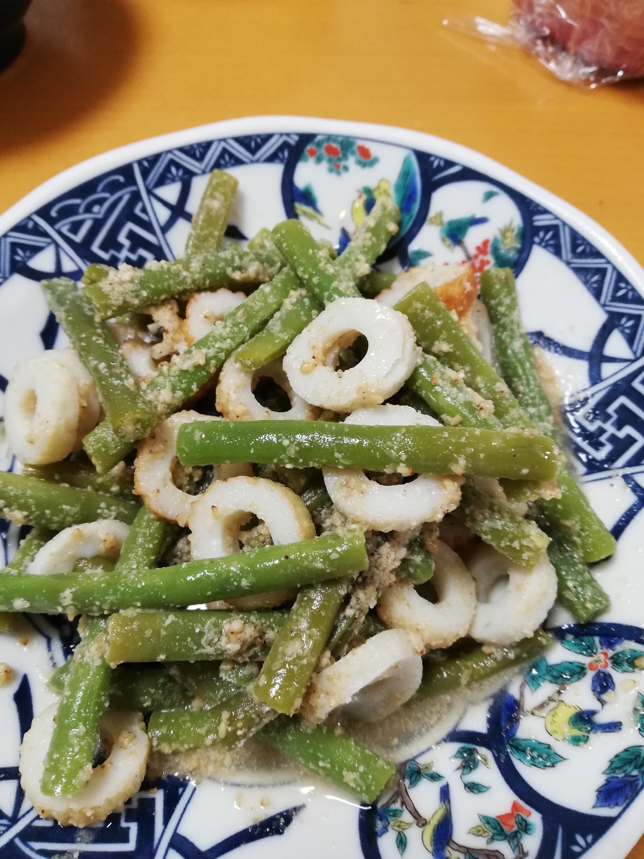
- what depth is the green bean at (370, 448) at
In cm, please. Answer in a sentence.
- The distance between the lens and the green bean at (370, 448) is 14.0 cm.
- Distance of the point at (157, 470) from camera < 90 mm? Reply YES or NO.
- NO
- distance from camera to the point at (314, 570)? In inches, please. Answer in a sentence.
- Measured from the camera, the point at (314, 570) is 5.4 in away.
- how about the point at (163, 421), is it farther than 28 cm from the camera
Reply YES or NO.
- NO
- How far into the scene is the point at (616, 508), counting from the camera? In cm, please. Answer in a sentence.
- Along the camera's viewing axis, the point at (616, 508) is 16.0 cm out.
